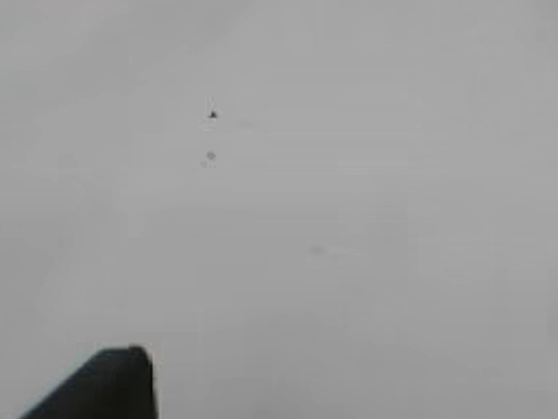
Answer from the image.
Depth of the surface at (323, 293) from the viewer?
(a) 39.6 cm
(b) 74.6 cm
(a)
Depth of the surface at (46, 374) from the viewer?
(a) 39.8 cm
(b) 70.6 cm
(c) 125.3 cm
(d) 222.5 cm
(a)
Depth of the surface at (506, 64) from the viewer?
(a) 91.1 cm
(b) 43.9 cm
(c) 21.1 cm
(b)
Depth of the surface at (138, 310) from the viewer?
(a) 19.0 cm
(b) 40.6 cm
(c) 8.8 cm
(b)
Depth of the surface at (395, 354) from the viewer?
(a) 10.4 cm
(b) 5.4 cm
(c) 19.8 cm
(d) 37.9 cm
(d)
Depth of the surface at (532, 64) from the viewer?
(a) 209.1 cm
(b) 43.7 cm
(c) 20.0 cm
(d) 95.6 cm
(b)
